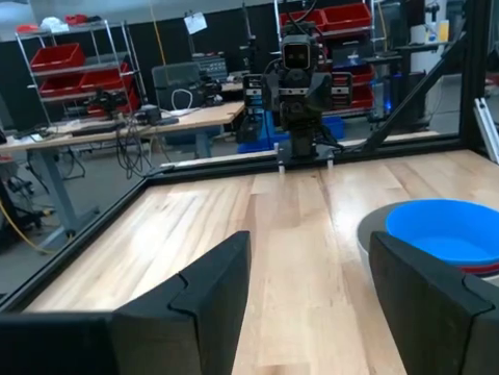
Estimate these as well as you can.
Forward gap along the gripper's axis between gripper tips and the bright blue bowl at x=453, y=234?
roughly 23.1 cm
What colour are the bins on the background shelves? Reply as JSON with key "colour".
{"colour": "red"}
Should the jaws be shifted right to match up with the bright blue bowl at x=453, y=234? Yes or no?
yes
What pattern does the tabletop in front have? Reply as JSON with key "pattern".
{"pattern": "wood grain in strips"}
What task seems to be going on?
The gripper seems to be handling or stacking round dishes on a table.
